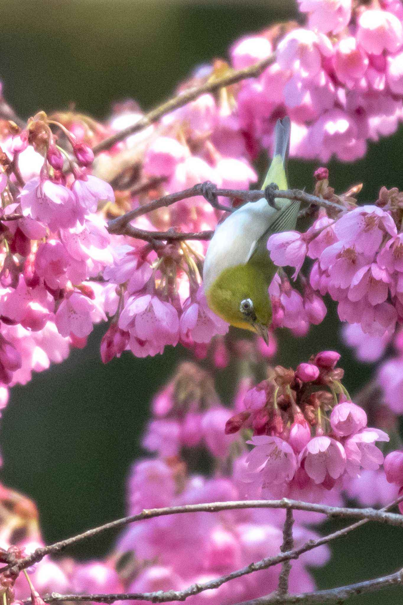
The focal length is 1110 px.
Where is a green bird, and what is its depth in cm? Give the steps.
Location: (248, 249)
Edge pixels: (228, 322), (288, 118)
Size in the image = √((288 − 228)² + (322 − 118)²) = 213 px
Real size ≈ 11.2 cm
Depth = focal length × real size / size in the image = 1110 × 11.2 / 213 = 58.4 cm
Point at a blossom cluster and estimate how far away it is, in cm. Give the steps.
Location: (305, 432)
Edge pixels: (273, 371), (339, 489)
Size in the image = √((339 − 273)² + (489 − 371)²) = 135 px
Real size ≈ 6.0 cm
Depth = focal length × real size / size in the image = 1110 × 6.0 / 135 = 49.3 cm
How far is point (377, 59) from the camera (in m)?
0.616
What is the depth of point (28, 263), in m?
0.487
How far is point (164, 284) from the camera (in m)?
0.528
